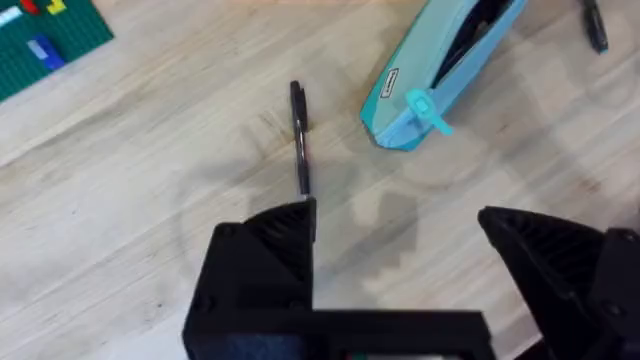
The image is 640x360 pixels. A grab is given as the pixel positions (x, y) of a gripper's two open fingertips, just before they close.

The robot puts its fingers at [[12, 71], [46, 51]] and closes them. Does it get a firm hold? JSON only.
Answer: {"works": false, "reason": "finger_hits_object"}

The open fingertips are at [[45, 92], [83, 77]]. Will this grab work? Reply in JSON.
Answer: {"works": false, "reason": "misses"}

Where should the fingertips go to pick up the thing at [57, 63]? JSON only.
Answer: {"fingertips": [[34, 65], [67, 46]]}

